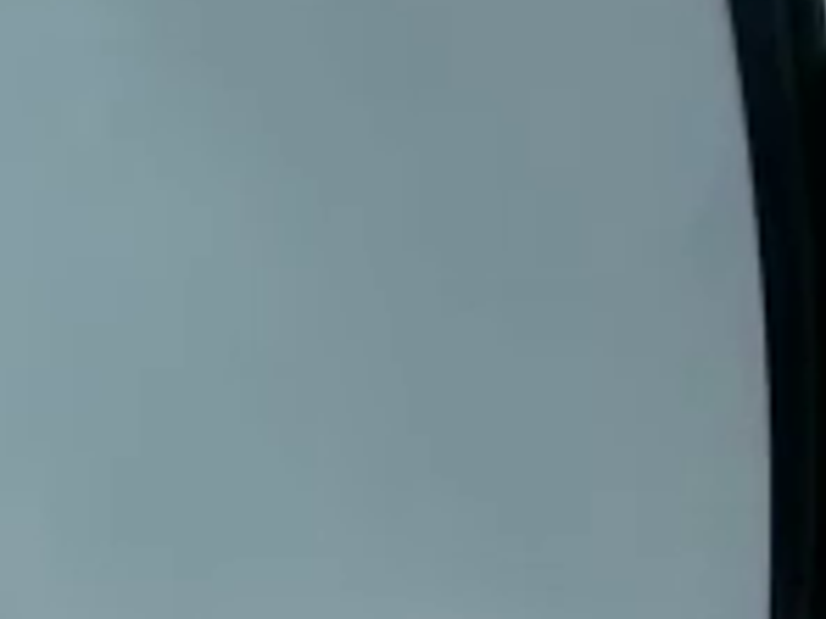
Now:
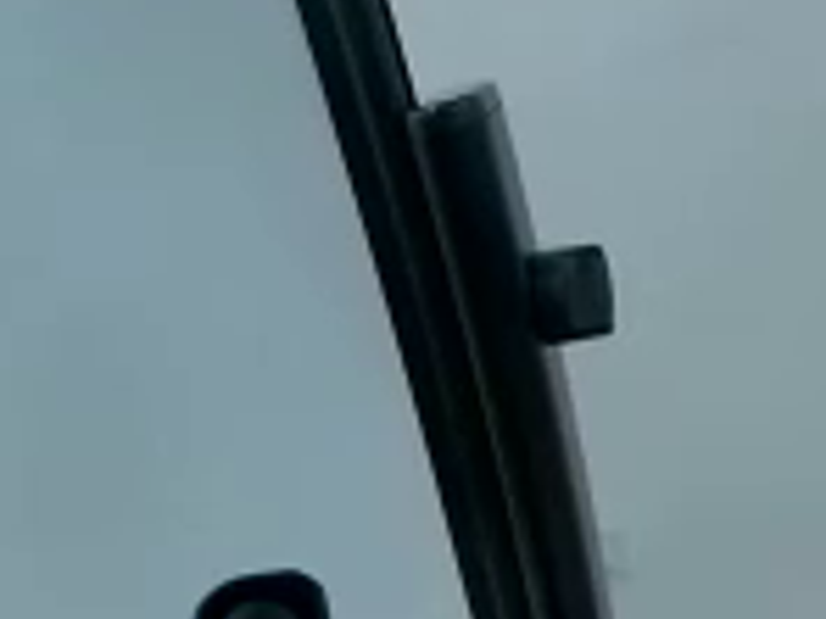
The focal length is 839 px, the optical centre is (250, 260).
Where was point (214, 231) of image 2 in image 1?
[559, 177]
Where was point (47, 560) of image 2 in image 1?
[244, 543]
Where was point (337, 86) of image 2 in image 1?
[751, 19]
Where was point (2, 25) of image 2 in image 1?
out of view
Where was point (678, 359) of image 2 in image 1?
hidden
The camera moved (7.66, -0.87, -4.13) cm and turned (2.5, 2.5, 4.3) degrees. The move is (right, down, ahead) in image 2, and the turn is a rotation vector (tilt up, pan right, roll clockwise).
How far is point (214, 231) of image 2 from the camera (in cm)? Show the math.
In image 1: (559, 177)
Lens distortion: too large to triangulate
Depth by eye: about 24.6 cm
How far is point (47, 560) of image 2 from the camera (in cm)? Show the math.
In image 1: (244, 543)
Lens distortion: too large to triangulate
Depth by eye: about 32.9 cm
